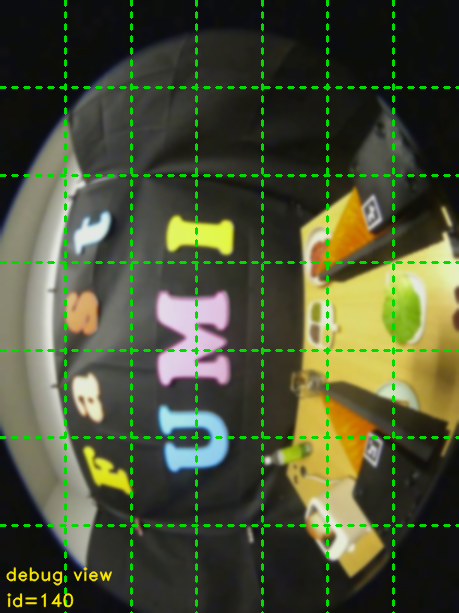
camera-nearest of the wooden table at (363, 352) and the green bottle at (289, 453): The wooden table.
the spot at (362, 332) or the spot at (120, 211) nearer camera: The spot at (362, 332).
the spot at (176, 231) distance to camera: 79.7 centimetres.
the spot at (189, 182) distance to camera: 82.4 centimetres.
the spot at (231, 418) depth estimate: 76.7 centimetres.
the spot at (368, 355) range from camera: 40.6 centimetres.
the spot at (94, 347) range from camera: 71.6 centimetres.
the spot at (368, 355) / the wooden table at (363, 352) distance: 1.9 centimetres.
